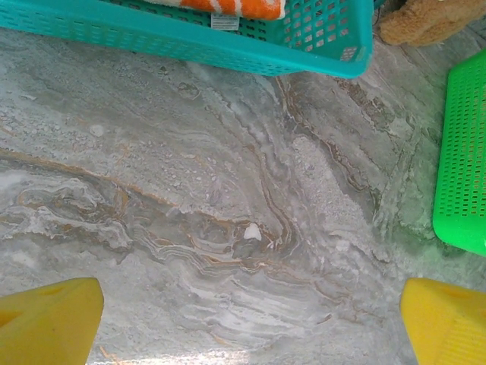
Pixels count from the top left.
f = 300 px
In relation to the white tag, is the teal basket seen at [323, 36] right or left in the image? Right
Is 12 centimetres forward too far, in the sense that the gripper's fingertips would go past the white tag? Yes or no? No
